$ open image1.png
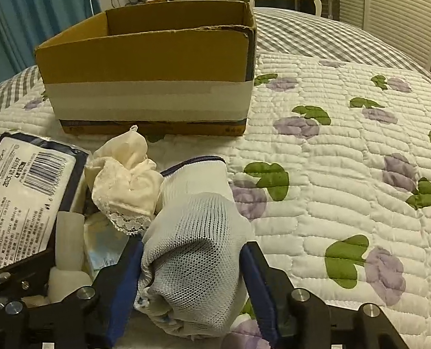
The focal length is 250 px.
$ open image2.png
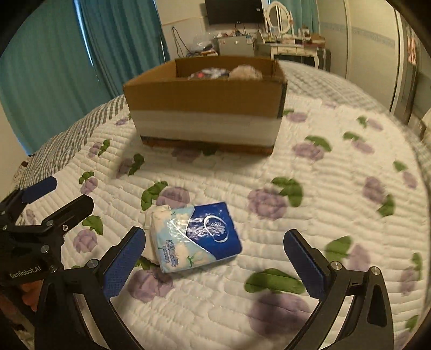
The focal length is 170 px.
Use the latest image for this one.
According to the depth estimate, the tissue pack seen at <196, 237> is 129 mm from the camera.
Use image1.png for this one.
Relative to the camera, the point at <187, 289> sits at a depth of 90 mm.
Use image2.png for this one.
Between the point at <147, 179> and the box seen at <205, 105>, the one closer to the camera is the box seen at <205, 105>.
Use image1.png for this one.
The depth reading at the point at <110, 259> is 124 mm.
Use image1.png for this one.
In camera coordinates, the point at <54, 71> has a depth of 193 mm.
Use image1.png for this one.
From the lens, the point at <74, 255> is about 117 mm away.
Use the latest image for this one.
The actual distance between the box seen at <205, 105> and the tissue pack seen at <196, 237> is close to 142 mm.
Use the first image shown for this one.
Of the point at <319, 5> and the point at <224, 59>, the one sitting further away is the point at <319, 5>.
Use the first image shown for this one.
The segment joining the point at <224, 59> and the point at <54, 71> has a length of 164 mm.
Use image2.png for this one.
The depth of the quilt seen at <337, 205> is 147 mm.
